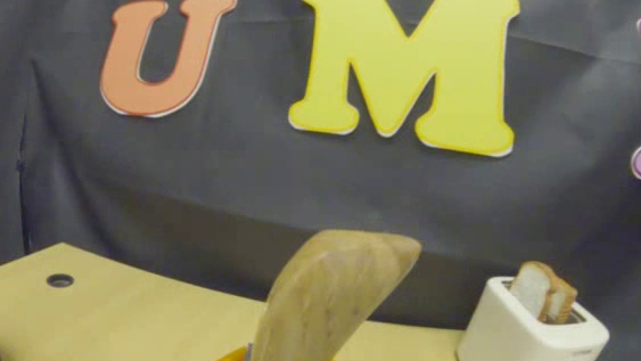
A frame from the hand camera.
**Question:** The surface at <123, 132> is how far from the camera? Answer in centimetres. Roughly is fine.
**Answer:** 67cm

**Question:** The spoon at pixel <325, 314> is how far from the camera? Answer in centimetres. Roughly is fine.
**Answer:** 8cm

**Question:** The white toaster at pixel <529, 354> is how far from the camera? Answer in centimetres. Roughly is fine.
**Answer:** 32cm

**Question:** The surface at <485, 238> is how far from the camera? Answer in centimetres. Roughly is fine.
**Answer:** 52cm

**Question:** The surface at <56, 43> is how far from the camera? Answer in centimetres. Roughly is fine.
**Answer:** 70cm

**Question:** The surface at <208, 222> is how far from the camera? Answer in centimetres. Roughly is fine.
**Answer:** 64cm

